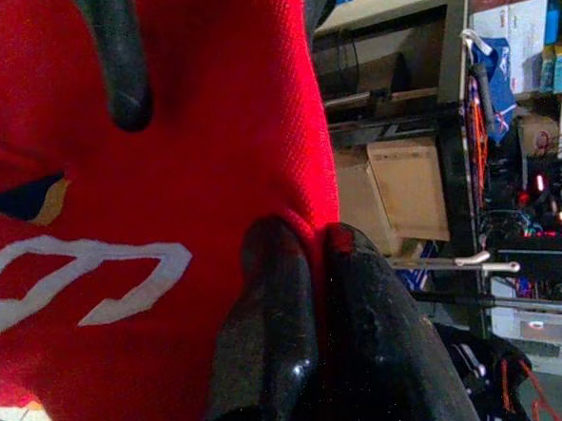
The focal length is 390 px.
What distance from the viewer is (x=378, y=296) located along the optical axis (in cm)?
6.4

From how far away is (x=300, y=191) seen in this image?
85mm

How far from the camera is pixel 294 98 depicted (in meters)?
0.087

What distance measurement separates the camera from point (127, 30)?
0.100 metres

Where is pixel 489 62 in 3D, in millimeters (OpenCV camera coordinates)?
(603, -429, 1097)

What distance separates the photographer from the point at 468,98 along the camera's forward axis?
0.972m

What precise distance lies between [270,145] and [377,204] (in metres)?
1.167

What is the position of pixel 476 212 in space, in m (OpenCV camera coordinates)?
(0.597, 0.006, 1.166)

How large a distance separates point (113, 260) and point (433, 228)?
50.41 inches

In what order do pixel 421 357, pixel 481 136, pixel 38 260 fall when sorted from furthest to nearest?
pixel 481 136, pixel 38 260, pixel 421 357

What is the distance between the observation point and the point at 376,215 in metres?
1.244

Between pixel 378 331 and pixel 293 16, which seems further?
pixel 293 16

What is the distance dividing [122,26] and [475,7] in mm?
1496

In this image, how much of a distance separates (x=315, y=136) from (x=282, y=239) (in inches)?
1.03

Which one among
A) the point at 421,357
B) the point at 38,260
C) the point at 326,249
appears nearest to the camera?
the point at 421,357

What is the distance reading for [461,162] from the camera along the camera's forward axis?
104.9 cm

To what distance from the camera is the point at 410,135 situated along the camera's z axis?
3.457 feet

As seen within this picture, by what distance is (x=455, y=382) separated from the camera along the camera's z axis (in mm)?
59

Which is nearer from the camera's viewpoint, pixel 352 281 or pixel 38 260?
pixel 352 281

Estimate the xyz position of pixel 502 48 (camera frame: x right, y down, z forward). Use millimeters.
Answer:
(663, -484, 1133)
